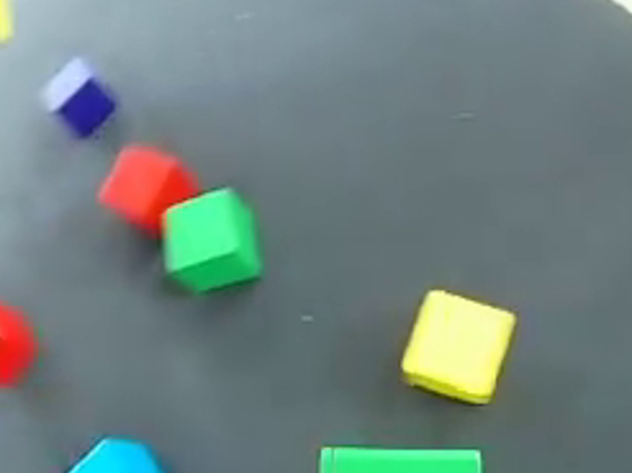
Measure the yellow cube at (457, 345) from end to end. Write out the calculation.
Real span ≈ 3.4 cm
Edge pixels: (441, 394), (472, 302)
Span in pixels = √((472 − 441)² + (394 − 302)²) = 97 px
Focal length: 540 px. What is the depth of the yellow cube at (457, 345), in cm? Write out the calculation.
Depth = focal length × real span ÷ span in pixels = 540 × 3.4 ÷ 97 = 18.9 cm
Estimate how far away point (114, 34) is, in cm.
29.1
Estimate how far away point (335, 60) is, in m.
0.26
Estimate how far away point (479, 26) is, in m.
0.26
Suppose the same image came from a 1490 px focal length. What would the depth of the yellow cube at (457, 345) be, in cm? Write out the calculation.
Depth = focal length × real span ÷ span in pixels = 1490 × 3.4 ÷ 97 = 52.2 cm
